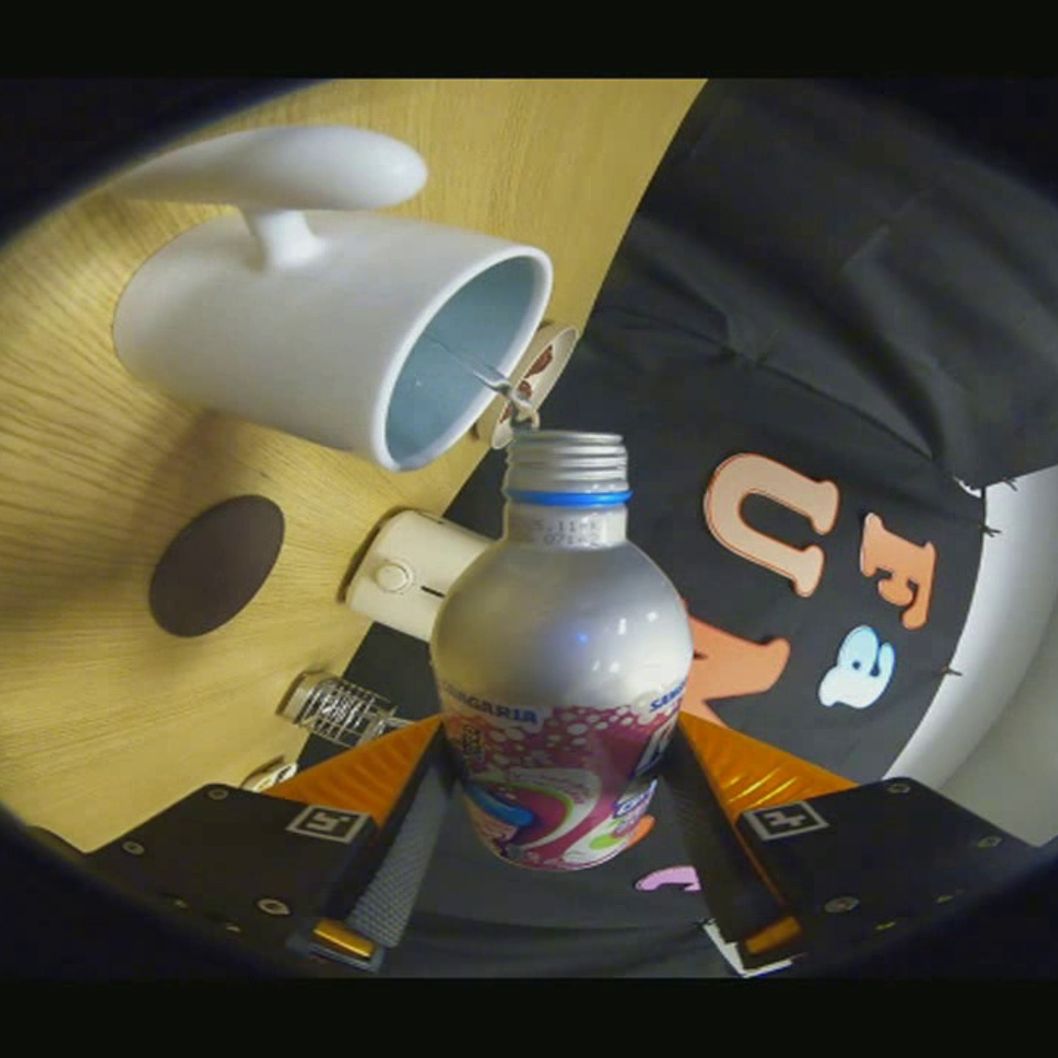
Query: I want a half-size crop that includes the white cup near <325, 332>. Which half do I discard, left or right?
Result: Right.
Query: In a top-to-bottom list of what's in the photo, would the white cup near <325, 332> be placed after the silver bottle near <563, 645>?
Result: No.
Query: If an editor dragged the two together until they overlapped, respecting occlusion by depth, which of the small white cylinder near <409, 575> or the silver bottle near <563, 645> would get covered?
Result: The small white cylinder.
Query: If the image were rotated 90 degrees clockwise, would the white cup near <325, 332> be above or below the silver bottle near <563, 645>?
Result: Above.
